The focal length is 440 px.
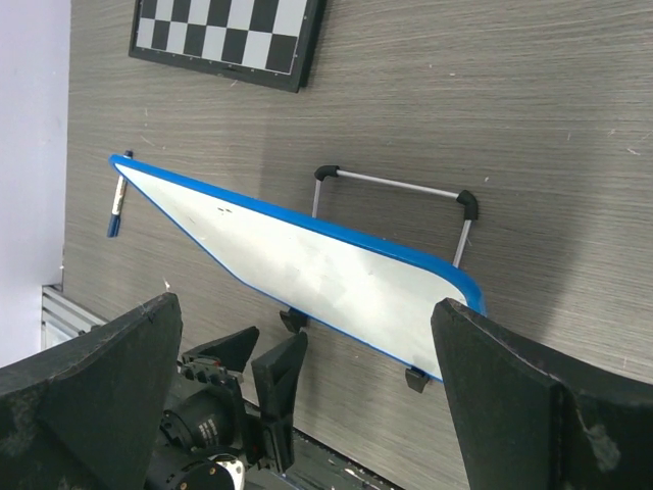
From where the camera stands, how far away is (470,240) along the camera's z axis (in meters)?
0.363

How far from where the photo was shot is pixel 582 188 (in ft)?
1.031

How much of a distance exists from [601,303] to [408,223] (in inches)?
6.19

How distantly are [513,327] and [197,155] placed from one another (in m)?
0.414

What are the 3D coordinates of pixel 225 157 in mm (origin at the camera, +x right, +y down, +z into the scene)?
(-120, -104, 526)

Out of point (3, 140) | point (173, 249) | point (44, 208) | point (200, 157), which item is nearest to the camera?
point (200, 157)

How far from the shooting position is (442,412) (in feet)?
1.263

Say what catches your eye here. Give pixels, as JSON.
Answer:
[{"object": "silver wire bracket", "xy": [393, 185]}]

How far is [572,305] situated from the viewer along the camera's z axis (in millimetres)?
322

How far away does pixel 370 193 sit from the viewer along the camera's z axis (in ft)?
1.356

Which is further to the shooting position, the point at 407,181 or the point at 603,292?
the point at 407,181

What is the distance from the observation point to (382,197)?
40.7cm

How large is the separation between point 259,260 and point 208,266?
257 mm

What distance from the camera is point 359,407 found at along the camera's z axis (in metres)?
0.434

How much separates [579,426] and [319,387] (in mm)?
413

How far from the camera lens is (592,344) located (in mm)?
316

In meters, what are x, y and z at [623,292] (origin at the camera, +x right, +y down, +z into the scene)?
(0.203, 0.032, 0.303)

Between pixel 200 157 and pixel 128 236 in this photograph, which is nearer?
pixel 200 157
